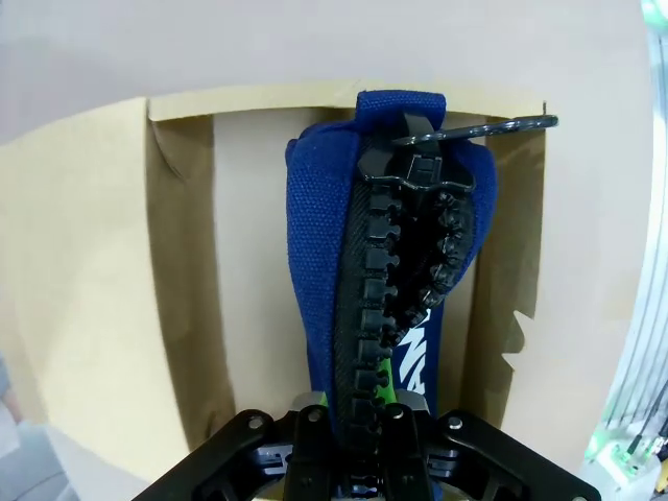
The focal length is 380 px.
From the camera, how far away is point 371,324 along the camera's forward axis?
3.87 inches

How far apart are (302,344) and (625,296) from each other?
0.890ft

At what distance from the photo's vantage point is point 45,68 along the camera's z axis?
225 millimetres

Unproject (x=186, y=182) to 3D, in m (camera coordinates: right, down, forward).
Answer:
(-0.085, -0.042, 0.202)

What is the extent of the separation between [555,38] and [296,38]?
0.612 ft

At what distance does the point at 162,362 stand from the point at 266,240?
0.354 ft

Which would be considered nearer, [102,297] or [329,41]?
[102,297]

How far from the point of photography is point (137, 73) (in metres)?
0.227

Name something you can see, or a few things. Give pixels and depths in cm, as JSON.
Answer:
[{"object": "pouch", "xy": [319, 262], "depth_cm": 10.1}, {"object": "box floor", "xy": [255, 262], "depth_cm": 25.5}]

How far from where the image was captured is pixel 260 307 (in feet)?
0.863

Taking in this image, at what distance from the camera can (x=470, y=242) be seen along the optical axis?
0.341 ft

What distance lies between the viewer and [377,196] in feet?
0.321

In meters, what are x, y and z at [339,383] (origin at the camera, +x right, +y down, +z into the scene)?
(0.001, 0.036, 0.102)

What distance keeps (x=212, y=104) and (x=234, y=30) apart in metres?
0.117

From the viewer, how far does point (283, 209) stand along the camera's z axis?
0.808ft

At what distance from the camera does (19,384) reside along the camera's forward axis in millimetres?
239

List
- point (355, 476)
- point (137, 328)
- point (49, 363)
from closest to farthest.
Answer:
point (355, 476) < point (137, 328) < point (49, 363)

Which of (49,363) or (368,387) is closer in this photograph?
(368,387)
